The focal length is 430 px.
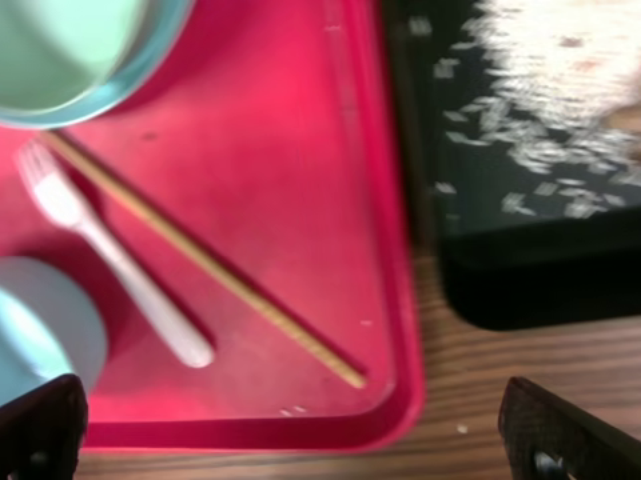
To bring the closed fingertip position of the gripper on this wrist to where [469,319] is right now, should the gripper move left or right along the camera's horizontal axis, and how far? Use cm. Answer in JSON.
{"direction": "right", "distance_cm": 6.7}

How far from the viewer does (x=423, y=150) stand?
0.641 feet

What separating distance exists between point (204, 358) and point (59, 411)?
0.172 m

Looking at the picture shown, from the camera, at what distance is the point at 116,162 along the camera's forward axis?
0.218 m

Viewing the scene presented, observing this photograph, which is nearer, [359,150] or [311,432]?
[359,150]

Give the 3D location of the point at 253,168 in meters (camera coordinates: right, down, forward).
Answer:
(-0.033, -0.035, 0.209)

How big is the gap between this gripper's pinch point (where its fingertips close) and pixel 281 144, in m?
0.135

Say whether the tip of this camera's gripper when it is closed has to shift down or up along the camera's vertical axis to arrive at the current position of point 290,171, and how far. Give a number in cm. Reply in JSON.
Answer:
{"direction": "up", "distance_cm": 6.8}

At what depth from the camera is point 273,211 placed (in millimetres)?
216

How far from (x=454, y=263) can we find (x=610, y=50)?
10.3 centimetres

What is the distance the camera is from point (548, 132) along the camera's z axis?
0.607ft

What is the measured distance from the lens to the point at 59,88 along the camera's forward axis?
18.3 cm

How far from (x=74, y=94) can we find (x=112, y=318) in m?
0.137

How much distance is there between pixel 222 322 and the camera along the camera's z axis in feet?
0.807

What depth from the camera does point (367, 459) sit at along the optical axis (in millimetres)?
274

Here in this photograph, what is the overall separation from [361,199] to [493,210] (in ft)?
0.196

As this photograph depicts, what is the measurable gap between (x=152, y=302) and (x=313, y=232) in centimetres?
10.1

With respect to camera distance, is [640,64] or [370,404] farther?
[370,404]

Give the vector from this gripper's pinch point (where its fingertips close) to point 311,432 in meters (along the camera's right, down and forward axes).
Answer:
(0.001, 0.081, 0.164)

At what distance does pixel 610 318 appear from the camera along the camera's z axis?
0.178 meters

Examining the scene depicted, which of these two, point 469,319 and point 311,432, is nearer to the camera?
point 469,319

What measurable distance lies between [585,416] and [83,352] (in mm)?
233

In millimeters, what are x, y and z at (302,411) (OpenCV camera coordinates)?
(-11, 104, 263)

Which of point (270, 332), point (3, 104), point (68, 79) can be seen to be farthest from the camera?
point (270, 332)

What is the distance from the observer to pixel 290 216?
0.709ft

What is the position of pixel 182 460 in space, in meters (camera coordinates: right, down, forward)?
(-0.098, 0.157, 0.300)

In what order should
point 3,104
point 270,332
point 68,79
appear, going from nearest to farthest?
point 3,104, point 68,79, point 270,332
